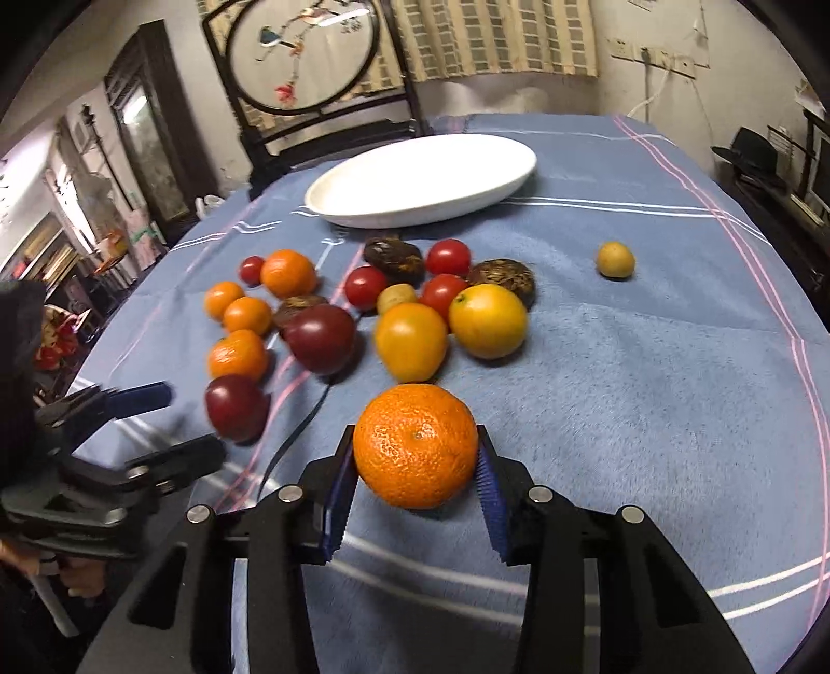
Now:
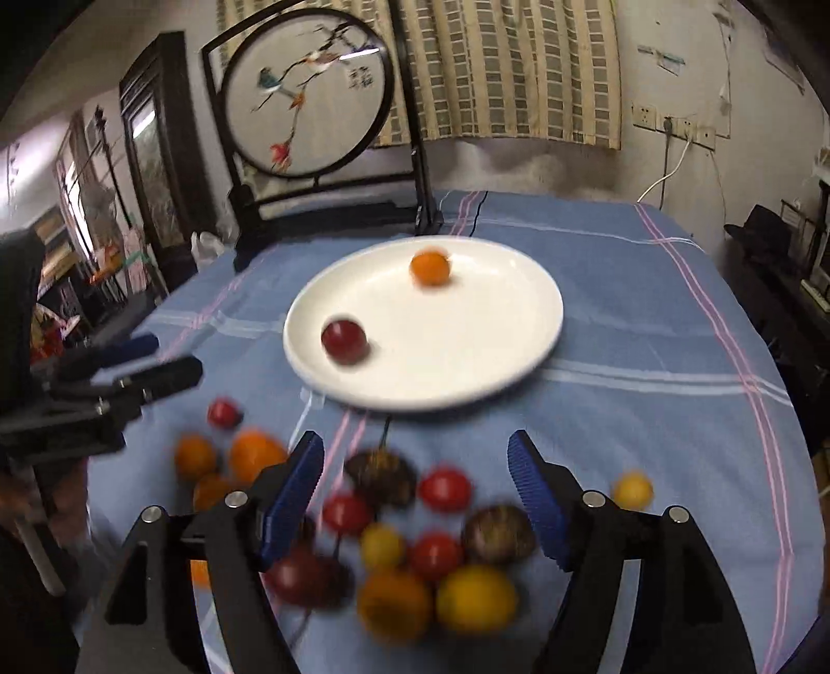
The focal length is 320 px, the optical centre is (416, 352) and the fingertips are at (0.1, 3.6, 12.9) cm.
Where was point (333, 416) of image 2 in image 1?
[354, 245]
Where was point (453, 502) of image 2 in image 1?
[456, 261]
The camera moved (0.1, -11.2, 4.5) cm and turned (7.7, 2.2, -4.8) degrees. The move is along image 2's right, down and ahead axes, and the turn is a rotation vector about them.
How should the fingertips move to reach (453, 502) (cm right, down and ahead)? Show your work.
Same point in image 1: (456, 261)
Lens distortion: too large to triangulate
Depth ≈ 16.0 cm
Right of the camera ≈ 2.0 cm
Down from the camera ≈ 8.2 cm
Offset = (right, down, depth) - fingertips = (2.0, 8.2, 16.0) - (0.1, 3.6, 12.9) = (1.9, 4.6, 3.1) cm
If I closed now, would that point be between the fingertips? no
